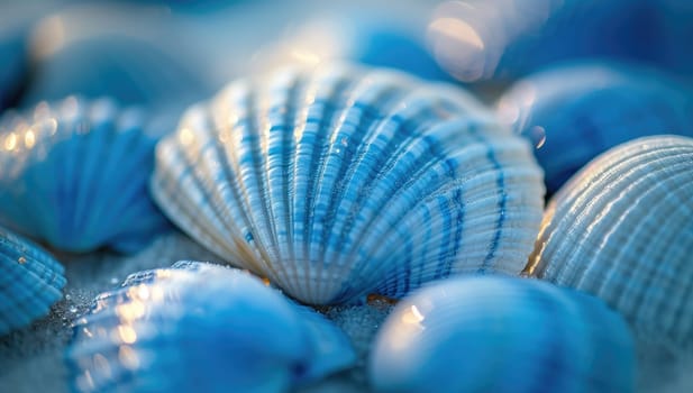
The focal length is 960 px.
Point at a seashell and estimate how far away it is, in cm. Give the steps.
Location: (349, 184)
Endpoints: (157, 167), (538, 198)
Apparent size = √((538 - 157)² + (198 - 167)²) = 382 px
Actual size ≈ 3.8 cm
Distance from the camera = focal length · actual size / apparent size = 960 · 3.8 / 382 = 9.5 cm
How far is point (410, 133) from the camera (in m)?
0.098
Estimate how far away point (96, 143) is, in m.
0.109
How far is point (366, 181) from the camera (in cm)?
9.3
